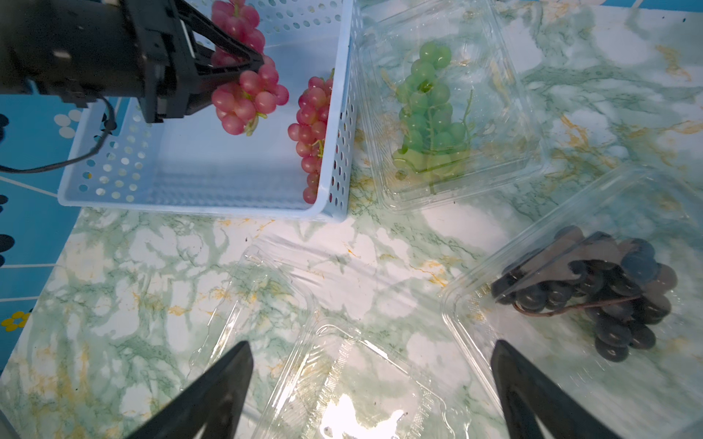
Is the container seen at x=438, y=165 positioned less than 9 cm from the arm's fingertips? no
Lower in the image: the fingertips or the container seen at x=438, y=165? the fingertips
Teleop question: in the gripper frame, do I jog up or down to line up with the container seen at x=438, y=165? up
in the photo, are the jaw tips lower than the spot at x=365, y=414 no
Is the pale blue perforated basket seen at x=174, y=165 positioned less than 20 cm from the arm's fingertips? no
